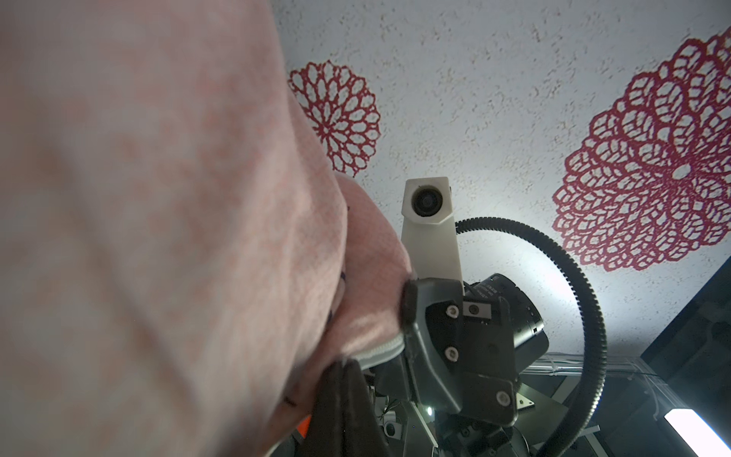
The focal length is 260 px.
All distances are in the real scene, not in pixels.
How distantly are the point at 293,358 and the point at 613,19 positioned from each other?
1.788ft

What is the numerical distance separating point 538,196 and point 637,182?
16.2cm

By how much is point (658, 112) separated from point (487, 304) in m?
0.492

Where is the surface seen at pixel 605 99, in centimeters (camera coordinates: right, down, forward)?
(38.0, -18.0, 38.6)

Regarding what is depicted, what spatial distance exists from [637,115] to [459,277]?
0.469 metres

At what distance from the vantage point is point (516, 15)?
342mm

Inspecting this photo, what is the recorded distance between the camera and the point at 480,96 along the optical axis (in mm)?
385

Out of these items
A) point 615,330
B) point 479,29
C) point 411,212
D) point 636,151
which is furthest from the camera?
point 615,330

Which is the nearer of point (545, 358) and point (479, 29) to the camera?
point (479, 29)

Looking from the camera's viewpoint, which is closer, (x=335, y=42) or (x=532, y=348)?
(x=532, y=348)

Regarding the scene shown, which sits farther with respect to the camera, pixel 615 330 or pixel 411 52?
pixel 615 330

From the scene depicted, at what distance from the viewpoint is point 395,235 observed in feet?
0.380

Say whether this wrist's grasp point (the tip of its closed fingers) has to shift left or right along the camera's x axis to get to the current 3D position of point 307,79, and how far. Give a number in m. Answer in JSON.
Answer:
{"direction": "left", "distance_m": 0.070}

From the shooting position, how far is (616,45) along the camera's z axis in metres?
0.357

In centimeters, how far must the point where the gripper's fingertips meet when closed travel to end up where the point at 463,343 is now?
8.2

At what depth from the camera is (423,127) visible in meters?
0.403

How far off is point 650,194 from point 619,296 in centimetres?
21.0

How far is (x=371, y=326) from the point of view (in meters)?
0.096

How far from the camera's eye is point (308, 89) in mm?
384

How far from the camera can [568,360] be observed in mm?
587

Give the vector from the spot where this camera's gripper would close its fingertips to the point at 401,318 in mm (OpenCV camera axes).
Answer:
(18, -16, 8)

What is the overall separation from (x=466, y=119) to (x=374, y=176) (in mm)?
166

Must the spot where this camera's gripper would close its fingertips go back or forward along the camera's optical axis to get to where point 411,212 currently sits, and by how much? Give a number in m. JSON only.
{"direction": "forward", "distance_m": 0.098}

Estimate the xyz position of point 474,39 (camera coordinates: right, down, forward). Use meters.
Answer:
(0.165, -0.243, 0.354)

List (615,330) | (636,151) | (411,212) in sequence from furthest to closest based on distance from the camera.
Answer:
(615,330)
(636,151)
(411,212)

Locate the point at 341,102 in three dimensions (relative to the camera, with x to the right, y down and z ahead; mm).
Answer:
(-21, -177, 391)

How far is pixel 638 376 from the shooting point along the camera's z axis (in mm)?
579
